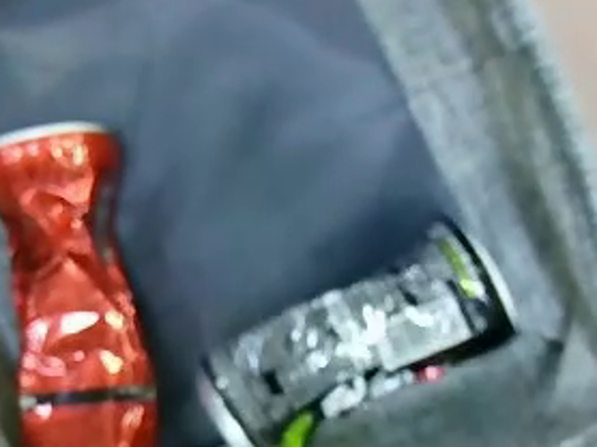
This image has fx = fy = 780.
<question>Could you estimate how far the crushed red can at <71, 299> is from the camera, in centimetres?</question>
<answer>I'd estimate 26.2 cm.</answer>
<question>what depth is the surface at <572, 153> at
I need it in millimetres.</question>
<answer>234 mm.</answer>
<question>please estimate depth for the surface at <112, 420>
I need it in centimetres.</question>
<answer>Maybe 26.3 cm.</answer>
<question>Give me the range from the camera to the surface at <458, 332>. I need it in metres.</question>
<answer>Looks like 0.278 m.</answer>
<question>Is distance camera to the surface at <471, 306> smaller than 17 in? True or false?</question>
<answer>true</answer>
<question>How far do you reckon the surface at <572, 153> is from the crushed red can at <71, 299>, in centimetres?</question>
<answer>They're about 17.1 cm apart.</answer>
